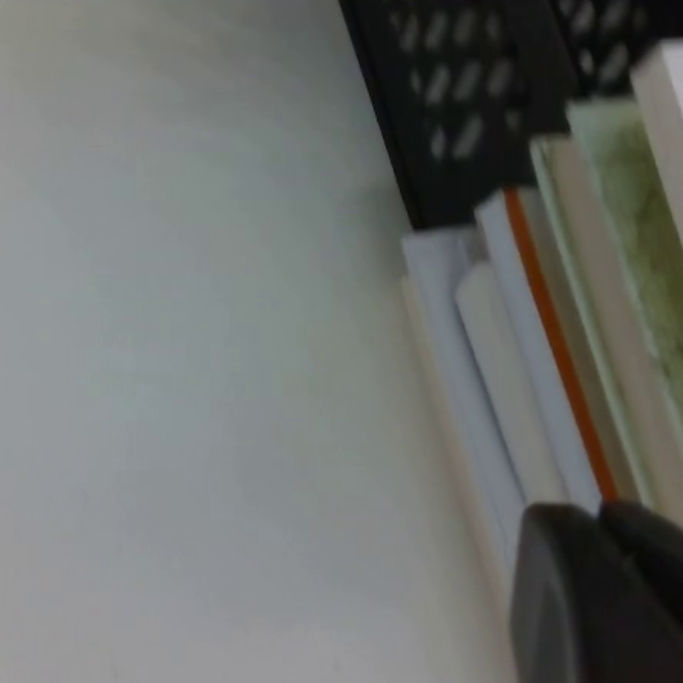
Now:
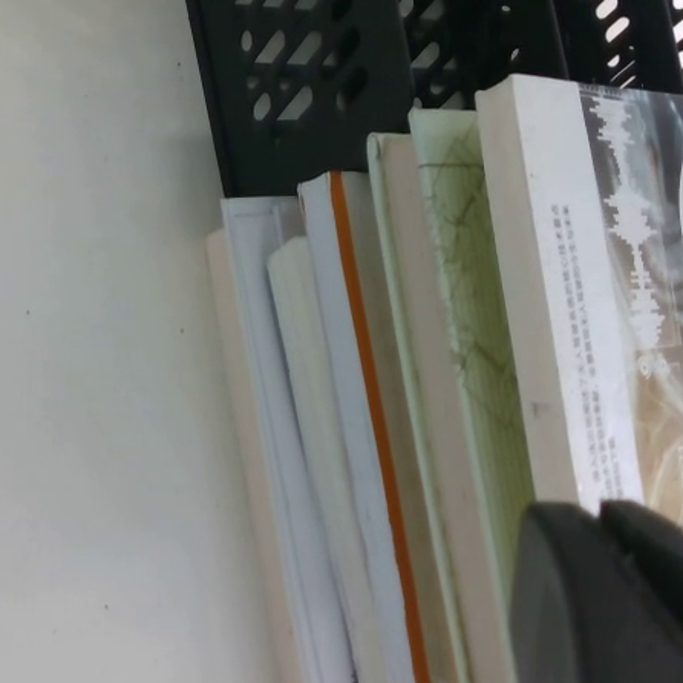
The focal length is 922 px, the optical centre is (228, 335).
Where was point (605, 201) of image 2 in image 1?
out of view
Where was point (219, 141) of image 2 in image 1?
[403, 184]
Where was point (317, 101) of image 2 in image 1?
[487, 123]
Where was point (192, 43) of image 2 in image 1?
[366, 95]
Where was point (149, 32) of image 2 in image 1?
[321, 95]
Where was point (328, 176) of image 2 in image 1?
[502, 195]
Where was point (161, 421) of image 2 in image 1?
[372, 470]
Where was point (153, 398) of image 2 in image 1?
[361, 448]
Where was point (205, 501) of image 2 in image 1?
[431, 550]
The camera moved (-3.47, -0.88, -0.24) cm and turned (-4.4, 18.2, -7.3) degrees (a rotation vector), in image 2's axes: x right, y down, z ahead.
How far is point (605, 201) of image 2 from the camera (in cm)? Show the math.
In image 1: out of view, so can't triangulate
Depth by eye ≈ 25.2 cm
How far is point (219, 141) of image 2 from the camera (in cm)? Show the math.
In image 1: (403, 184)
Lens distortion: small
With the camera's turn undone = (403, 184) rotated by (4.4, -18.2, 7.3) degrees = (131, 117)
Shift in x = 131 - 219 = -88 px
Pixels from centre = 131 - 228 = -97 px
Depth = (focal length × move right - pixels from centre × move ahead) / shift = (922 × (-3.47) - (-97) × (-0.24)) / (-88) = (-3199.34 - 23.28) / (-88) = -3222.62 / (-88) = 36.6 cm
